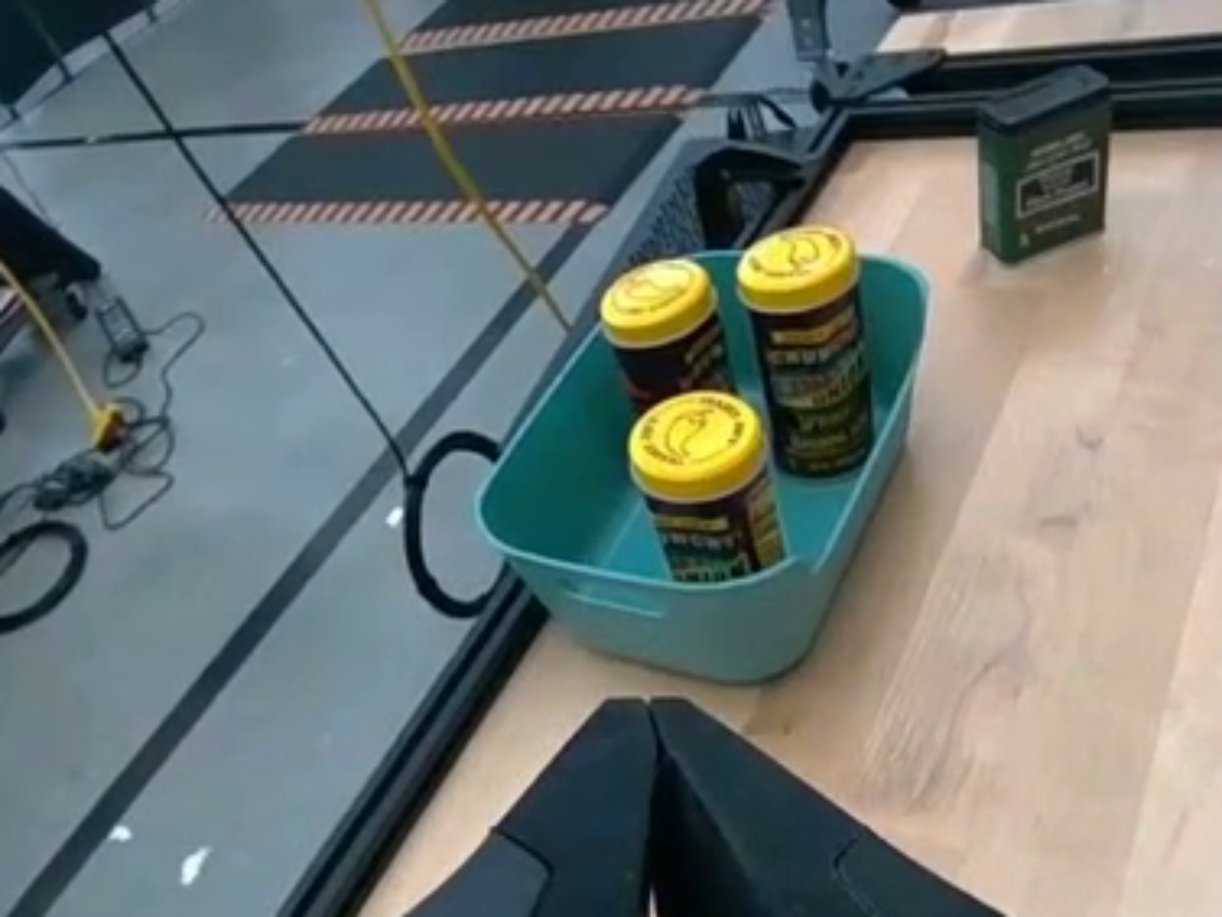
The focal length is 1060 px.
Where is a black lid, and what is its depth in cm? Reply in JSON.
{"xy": [1067, 89], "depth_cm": 51.0}
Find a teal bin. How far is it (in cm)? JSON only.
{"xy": [726, 632], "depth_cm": 40.2}
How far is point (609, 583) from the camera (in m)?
0.395
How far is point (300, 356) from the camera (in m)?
2.491
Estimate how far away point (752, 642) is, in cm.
40.8
